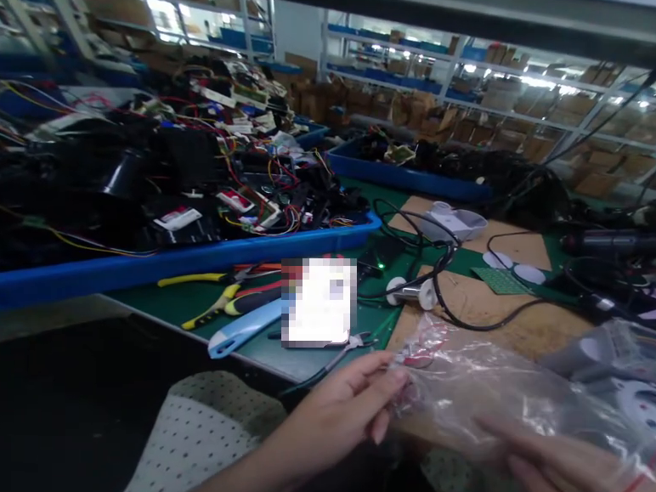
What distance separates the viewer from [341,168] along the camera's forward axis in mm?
802

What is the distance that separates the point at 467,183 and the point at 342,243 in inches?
19.78

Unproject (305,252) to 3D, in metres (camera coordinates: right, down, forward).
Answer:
(-0.034, 0.016, 0.467)

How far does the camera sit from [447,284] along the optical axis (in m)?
0.411

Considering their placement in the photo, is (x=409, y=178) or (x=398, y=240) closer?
(x=398, y=240)

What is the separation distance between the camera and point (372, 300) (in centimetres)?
39.7

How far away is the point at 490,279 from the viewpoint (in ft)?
1.406

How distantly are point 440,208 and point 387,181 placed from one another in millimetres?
293

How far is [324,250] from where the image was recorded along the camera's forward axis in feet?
1.570

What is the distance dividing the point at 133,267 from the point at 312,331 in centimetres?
24.4

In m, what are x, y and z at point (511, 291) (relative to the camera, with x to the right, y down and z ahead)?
(0.316, 0.103, 0.397)

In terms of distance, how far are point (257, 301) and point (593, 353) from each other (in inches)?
15.92

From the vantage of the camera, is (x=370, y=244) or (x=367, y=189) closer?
(x=370, y=244)

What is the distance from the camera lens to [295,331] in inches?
13.12

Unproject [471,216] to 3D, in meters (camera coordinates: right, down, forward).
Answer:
(0.334, -0.094, 0.568)

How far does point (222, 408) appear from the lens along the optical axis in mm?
495

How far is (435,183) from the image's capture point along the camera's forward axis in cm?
74.8

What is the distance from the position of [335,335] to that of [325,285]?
9.6 centimetres

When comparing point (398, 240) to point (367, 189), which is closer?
point (398, 240)

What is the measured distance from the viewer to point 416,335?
9.97 inches

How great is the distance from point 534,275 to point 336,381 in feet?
1.609
